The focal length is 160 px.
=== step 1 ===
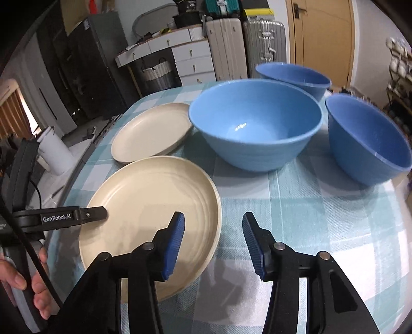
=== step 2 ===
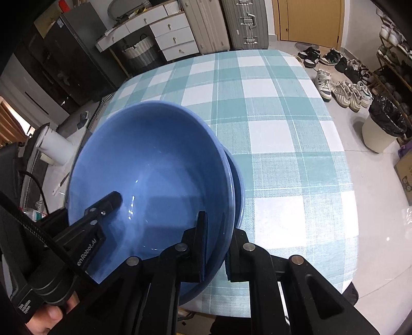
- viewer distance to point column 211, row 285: 196 millimeters
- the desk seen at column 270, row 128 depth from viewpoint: 271 millimeters
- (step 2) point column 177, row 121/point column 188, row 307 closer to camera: Point column 177, row 121
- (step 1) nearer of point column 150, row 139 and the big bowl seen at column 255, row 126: The big bowl seen at column 255, row 126
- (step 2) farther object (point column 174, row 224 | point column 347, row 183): Point column 347, row 183
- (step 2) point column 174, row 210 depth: 171 millimeters
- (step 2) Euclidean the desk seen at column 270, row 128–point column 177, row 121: 202 millimeters
